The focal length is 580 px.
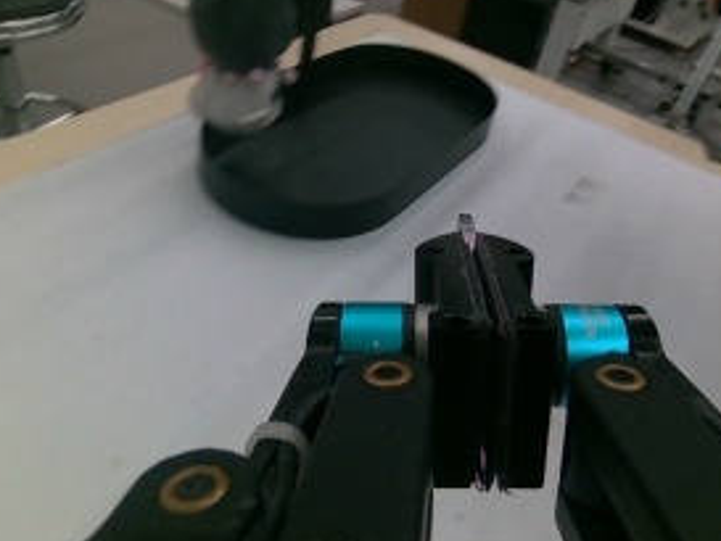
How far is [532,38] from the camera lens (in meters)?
1.961

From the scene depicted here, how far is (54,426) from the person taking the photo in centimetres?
25.8

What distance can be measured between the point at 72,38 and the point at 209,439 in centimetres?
199.1

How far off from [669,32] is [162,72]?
2.426m

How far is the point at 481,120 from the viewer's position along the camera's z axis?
1.663 ft

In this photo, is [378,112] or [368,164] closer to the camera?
[368,164]

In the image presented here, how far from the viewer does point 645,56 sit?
8.323 ft

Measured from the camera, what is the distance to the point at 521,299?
0.085 m

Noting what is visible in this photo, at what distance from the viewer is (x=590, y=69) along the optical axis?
8.092 feet

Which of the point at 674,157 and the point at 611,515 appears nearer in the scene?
the point at 611,515

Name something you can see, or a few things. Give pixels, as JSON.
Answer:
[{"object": "thin ring", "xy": [468, 230]}]

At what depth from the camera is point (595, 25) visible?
2.053 metres

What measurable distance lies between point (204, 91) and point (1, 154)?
0.537 feet

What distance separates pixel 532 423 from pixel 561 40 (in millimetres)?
2170

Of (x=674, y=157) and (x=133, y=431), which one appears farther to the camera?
(x=674, y=157)

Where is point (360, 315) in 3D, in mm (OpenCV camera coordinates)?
(0, 7, 85)

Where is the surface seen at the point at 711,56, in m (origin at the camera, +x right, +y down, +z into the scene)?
(1.257, -0.766, 1.915)

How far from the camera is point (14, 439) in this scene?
0.825 feet
